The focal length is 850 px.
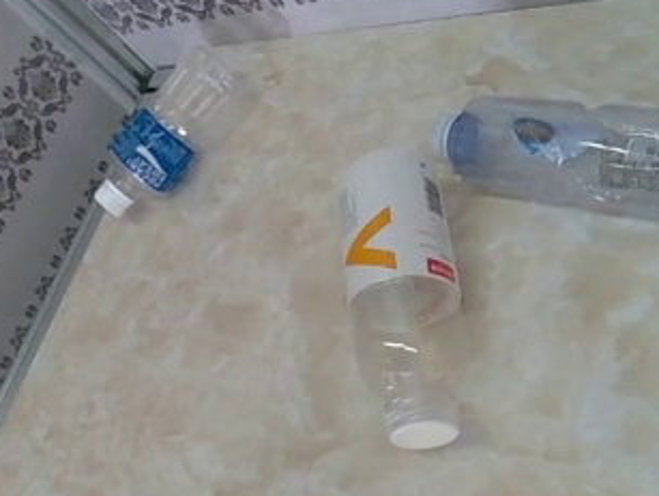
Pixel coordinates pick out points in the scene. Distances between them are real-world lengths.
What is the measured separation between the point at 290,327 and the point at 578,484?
0.233m

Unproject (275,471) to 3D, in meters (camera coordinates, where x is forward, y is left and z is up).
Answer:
(0.546, 0.035, -0.147)

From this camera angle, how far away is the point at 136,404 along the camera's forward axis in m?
0.649

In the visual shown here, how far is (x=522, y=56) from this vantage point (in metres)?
0.615

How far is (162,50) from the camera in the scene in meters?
0.880

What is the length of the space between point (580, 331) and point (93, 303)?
1.427 ft

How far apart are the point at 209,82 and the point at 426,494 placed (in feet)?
1.474

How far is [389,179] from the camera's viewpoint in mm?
549

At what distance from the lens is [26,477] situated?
0.676 m

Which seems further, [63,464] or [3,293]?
[3,293]

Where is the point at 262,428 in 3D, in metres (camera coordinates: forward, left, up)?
(0.571, 0.046, -0.124)

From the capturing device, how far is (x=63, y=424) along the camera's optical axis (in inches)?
26.97

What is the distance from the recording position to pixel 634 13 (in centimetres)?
58.3

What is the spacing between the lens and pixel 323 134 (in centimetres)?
68.7

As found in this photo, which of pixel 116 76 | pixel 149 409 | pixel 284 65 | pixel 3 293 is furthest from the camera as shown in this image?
pixel 116 76

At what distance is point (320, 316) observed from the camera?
1.948 ft

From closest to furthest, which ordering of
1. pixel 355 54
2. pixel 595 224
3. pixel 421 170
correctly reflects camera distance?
pixel 595 224
pixel 421 170
pixel 355 54

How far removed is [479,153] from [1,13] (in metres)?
0.520

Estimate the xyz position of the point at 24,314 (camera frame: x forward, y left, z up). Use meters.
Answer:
(0.851, 0.318, -0.068)

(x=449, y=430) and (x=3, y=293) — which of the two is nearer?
(x=449, y=430)

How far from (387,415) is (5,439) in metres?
0.393

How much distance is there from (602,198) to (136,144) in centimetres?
39.3

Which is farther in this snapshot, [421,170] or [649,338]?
[421,170]
